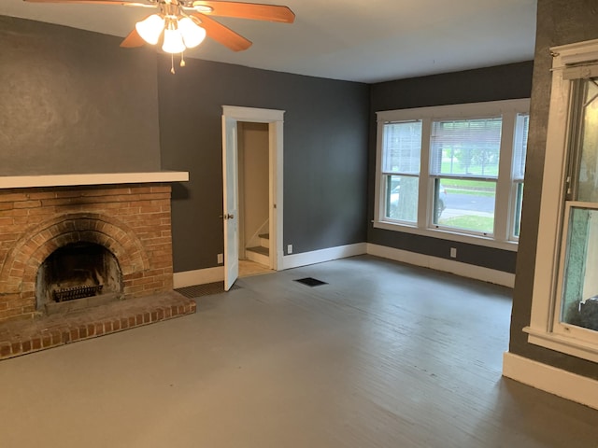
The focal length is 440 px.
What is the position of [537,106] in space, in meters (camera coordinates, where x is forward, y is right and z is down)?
(2.80, 1.53, -0.75)

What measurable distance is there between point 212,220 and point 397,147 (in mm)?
2958

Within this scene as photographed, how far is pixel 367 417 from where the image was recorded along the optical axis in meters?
2.57

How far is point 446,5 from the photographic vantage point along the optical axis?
3057 millimetres

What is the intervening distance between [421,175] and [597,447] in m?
4.09

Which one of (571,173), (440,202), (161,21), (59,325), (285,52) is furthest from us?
(440,202)

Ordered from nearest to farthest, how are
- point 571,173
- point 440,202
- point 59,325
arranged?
point 571,173
point 59,325
point 440,202

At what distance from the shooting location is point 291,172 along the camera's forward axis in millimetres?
5871

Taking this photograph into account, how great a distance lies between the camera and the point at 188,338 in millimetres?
3666

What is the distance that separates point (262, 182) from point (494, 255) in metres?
3.41

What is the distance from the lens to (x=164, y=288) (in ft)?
15.0

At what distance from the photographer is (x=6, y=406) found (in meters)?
2.66

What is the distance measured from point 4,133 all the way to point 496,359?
4.34m

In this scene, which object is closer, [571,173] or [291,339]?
[571,173]

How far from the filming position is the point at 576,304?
2814 mm

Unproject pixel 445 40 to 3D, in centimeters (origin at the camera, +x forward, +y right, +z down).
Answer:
(399, 134, -168)

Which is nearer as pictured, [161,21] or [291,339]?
[161,21]

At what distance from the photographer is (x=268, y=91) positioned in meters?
5.48

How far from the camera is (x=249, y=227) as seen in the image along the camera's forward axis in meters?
6.65

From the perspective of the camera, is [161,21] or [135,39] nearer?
[161,21]

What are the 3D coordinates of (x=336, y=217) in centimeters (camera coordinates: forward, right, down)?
(649, 56, -10)

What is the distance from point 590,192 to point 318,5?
2.15 metres

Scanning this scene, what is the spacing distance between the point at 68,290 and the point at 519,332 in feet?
13.0
